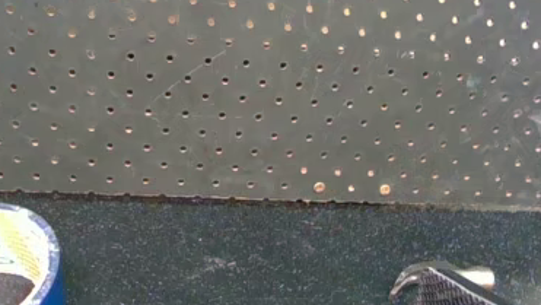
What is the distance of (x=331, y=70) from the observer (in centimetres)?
33.4

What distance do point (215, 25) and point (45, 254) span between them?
6.79 inches

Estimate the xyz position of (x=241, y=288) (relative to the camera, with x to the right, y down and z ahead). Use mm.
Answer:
(-19, 82, 293)

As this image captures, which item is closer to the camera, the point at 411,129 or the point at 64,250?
the point at 64,250

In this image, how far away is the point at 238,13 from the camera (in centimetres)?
30.5

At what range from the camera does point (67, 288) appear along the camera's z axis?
0.27 metres

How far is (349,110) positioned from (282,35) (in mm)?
74

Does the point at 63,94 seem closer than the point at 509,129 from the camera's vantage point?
Yes

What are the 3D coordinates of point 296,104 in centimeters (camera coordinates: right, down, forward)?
(1.7, -3.4, 33.8)

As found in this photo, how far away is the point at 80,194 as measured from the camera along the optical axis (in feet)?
1.10

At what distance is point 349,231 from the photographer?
35.5cm

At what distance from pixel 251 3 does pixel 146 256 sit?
17.5cm

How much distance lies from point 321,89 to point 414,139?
0.08 m

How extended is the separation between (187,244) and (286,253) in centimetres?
6.6

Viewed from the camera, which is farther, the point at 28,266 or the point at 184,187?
the point at 184,187

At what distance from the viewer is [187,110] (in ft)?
1.06

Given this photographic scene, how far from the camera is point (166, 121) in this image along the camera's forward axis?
0.32 metres

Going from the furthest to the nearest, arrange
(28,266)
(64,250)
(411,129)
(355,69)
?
(411,129)
(355,69)
(64,250)
(28,266)

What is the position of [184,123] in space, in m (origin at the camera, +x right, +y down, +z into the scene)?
(-0.060, -0.020, 0.327)

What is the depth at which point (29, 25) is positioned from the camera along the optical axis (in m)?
0.28

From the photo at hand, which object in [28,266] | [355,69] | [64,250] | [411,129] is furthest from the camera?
[411,129]

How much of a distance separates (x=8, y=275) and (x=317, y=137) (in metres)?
0.22

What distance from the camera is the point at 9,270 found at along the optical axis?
10.46 inches
